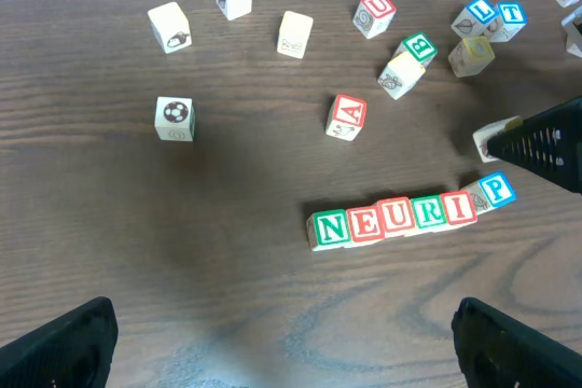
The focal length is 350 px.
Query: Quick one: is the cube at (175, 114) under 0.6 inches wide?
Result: nope
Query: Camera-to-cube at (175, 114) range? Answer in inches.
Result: 12.1 inches
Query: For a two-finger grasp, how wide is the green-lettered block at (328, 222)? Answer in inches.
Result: 1.3 inches
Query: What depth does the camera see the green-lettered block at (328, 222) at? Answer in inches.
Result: 11.7 inches
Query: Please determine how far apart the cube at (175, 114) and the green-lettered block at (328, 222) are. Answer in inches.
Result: 6.4 inches
